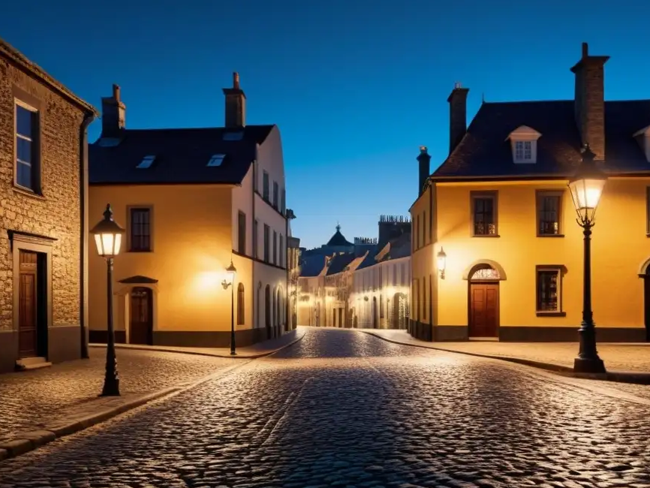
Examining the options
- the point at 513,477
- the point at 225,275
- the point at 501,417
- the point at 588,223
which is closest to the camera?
the point at 513,477

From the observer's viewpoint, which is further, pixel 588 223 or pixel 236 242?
pixel 236 242

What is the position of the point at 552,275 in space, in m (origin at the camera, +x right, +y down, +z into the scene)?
(9.01, 1.24, 29.00)

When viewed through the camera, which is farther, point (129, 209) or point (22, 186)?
point (129, 209)

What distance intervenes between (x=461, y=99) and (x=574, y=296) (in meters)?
10.4

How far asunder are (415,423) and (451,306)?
2035 centimetres

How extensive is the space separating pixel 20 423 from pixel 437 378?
325 inches

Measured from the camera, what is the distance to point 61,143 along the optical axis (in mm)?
19206

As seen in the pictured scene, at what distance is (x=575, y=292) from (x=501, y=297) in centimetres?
287

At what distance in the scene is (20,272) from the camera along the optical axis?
56.4 feet

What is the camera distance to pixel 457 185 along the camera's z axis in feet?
96.7

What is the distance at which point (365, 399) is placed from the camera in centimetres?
1168

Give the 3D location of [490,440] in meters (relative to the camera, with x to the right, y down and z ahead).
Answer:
(1.85, 2.19, 8.18)

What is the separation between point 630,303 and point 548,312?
10.7ft

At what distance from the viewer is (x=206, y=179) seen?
28.5m

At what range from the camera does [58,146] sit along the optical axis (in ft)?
62.6

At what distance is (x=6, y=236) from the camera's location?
1627 centimetres

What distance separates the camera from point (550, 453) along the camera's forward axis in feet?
24.5

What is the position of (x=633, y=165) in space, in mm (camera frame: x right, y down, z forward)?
(12325, -3137, 29136)

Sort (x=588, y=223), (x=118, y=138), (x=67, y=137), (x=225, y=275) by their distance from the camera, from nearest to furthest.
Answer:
(x=588, y=223)
(x=67, y=137)
(x=225, y=275)
(x=118, y=138)

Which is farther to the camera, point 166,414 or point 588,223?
point 588,223

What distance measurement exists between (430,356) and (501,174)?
9898 mm

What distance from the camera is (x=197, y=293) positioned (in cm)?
2827
